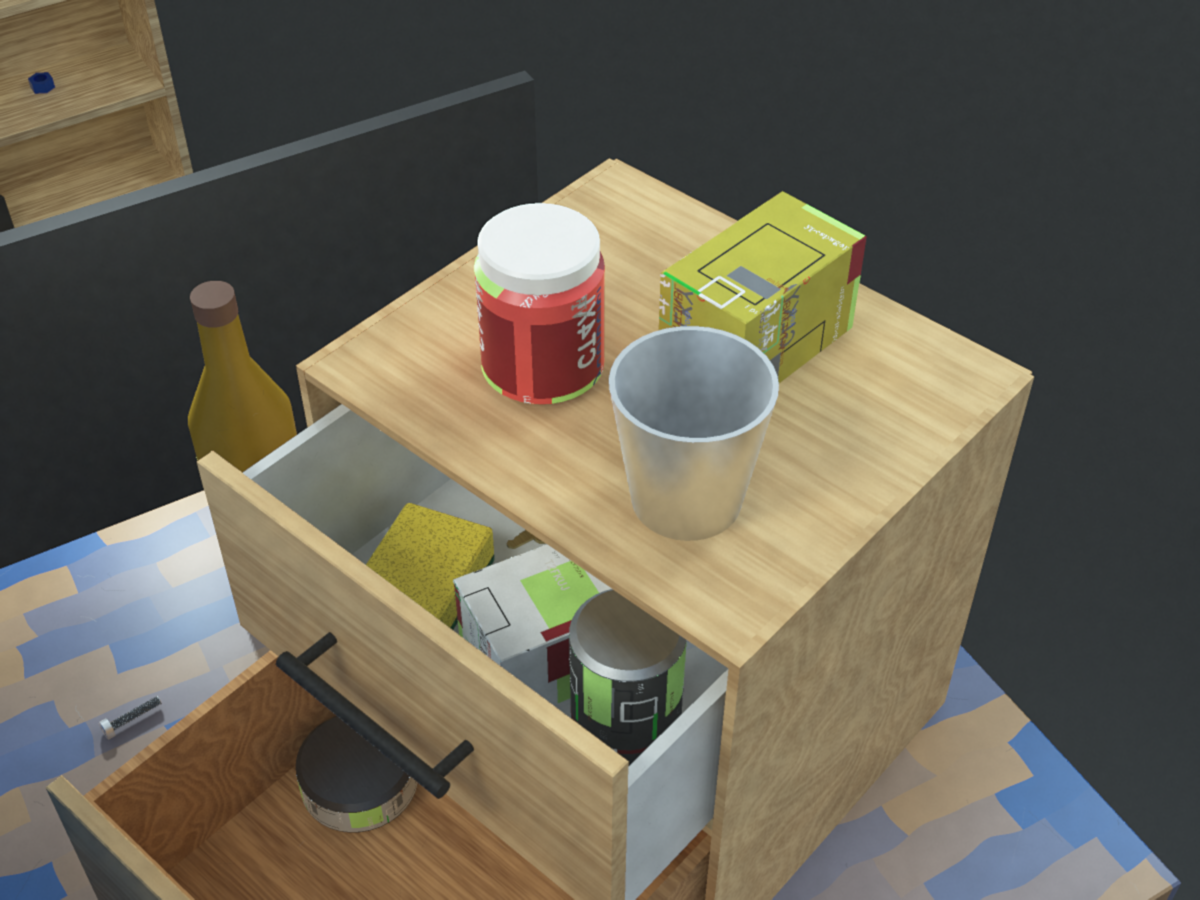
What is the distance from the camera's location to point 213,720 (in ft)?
3.389

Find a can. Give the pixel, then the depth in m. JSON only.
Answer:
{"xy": [624, 673], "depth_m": 0.845}

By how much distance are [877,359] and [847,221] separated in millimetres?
2030

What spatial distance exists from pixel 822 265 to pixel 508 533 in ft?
1.007

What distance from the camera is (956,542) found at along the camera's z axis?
0.995m

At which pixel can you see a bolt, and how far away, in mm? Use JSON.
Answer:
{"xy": [127, 717], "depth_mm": 1169}

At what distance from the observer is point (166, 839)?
1058mm

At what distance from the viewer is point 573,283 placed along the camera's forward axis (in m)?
0.868

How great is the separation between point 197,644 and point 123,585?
9.4cm

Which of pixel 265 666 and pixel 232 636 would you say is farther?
pixel 232 636

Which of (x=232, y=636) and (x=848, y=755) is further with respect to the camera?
(x=232, y=636)

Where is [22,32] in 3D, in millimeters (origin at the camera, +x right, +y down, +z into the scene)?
(-1041, -753, 2790)

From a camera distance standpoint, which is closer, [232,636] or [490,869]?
[490,869]

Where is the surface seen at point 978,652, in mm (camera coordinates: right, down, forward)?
(544, 291, 2222)

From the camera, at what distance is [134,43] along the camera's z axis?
2.872m

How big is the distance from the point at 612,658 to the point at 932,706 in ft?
1.335

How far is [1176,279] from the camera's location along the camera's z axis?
9.224ft

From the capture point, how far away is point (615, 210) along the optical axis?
106.6 centimetres

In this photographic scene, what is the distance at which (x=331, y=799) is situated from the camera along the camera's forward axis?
1.080 meters
